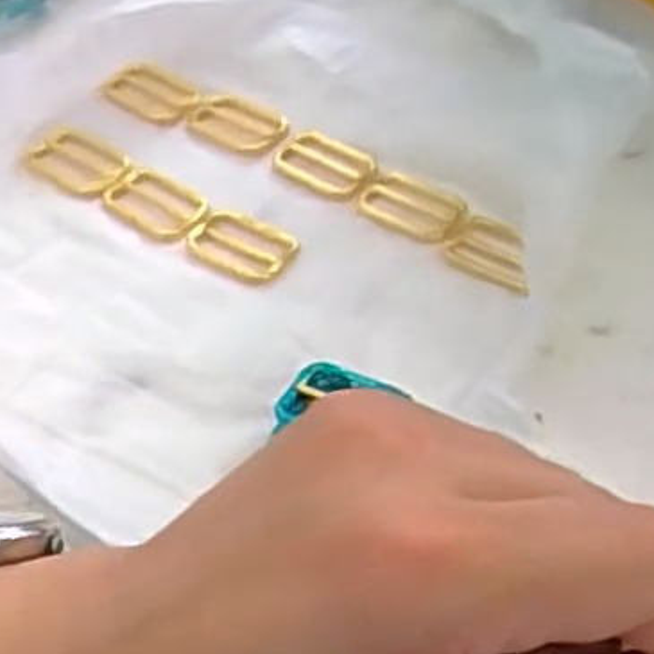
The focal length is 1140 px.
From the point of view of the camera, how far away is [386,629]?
0.20 metres

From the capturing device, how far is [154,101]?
0.56 m

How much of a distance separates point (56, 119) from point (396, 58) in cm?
16.4

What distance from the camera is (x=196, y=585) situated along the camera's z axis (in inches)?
8.77

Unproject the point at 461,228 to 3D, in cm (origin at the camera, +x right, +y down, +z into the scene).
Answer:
(5.7, -4.2, 49.1)

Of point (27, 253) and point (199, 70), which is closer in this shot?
point (27, 253)

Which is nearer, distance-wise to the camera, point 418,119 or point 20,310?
point 20,310

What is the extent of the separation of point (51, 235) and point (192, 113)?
10.0 centimetres

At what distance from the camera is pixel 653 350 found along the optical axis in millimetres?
455

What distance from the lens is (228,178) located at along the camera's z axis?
0.52m

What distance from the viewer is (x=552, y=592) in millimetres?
204

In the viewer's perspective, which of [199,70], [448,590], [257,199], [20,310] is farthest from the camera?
[199,70]

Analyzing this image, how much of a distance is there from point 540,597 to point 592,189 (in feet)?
1.02

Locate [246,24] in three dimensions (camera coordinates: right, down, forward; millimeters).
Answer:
(-39, -147, 565)

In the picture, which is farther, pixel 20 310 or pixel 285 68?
pixel 285 68

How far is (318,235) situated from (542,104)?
114 millimetres

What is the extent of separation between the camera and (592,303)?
463 millimetres

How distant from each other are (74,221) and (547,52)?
8.98 inches

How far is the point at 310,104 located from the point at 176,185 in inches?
3.13

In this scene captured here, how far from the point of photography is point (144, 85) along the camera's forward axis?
563 millimetres

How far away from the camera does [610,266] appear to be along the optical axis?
472 millimetres

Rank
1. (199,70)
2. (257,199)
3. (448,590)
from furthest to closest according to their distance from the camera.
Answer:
1. (199,70)
2. (257,199)
3. (448,590)

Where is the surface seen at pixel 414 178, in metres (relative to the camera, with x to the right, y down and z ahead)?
(0.039, -0.066, 0.511)
